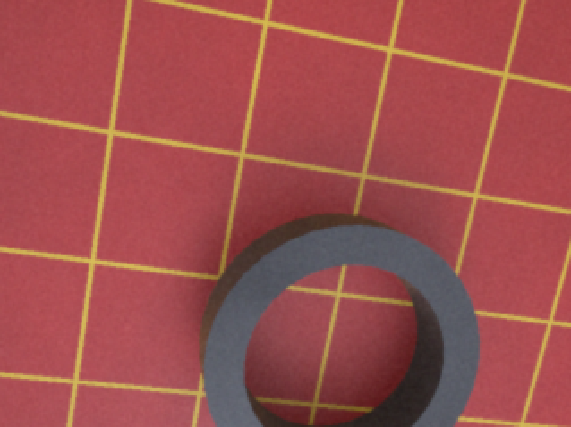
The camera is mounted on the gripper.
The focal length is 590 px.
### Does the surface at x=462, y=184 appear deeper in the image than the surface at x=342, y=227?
yep

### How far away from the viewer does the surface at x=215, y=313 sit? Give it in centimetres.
around 20.5 centimetres

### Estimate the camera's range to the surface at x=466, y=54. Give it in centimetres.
around 23.0 centimetres

